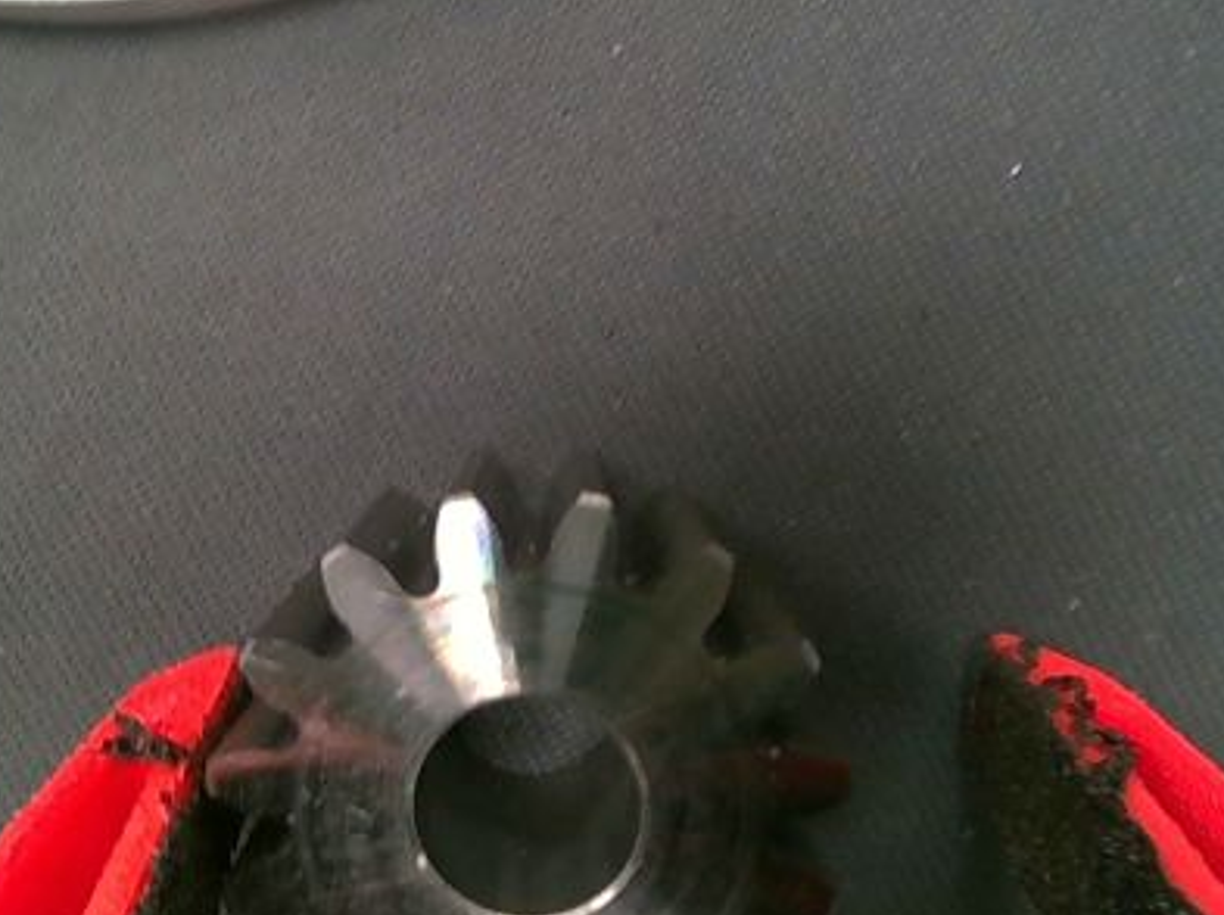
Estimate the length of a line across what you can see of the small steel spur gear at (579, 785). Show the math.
Actual span ≈ 3.7 cm
Edge pixels: (240, 863), (772, 742)
Span in pixels = √((772 − 240)² + (863 − 742)²) = 546 px
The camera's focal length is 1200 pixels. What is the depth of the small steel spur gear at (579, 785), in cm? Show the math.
Distance = focal length × actual span ÷ span in pixels = 1200 × 3.7 ÷ 546 = 8.1 cm
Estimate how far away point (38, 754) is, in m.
0.104
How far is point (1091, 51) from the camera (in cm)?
10.0
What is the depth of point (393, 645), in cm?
7.8
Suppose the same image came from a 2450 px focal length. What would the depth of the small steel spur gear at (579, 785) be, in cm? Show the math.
Distance = focal length × actual span ÷ span in pixels = 2450 × 3.7 ÷ 546 = 16.6 cm
